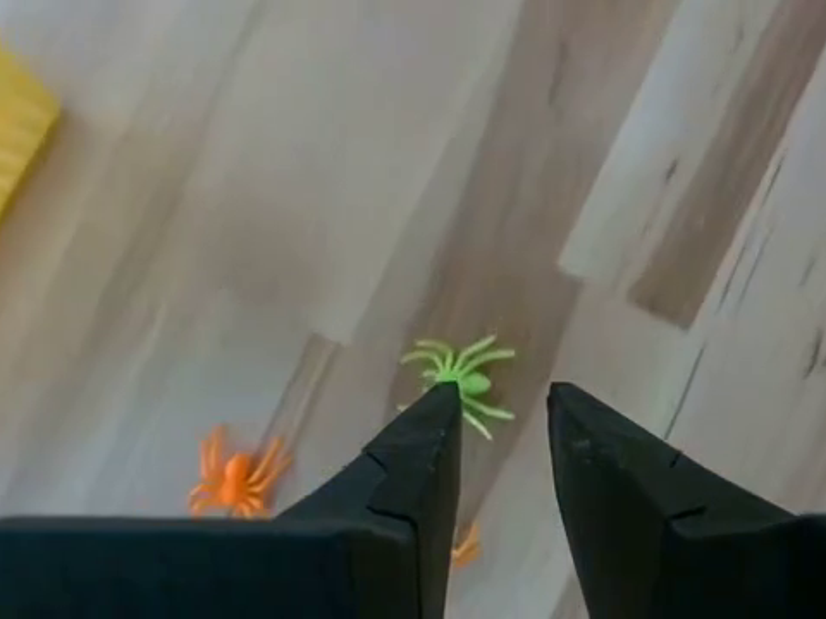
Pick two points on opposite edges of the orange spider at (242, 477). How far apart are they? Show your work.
Real size ≈ 2.2 cm
Edge pixels: (200, 469), (273, 484)
Apparent size = sqrt((273 - 200)^2 + (484 - 469)^2) = 75 px
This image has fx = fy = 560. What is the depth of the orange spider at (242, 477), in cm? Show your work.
Distance from the camera = focal length * real size / apparent size = 560 * 2.2 / 75 = 16.4 cm
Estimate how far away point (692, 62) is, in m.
0.162
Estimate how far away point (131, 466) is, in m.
0.163
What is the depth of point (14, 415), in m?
0.163
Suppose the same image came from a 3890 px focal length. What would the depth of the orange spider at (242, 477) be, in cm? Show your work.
Distance from the camera = focal length * real size / apparent size = 3890 * 2.2 / 75 = 114.1 cm
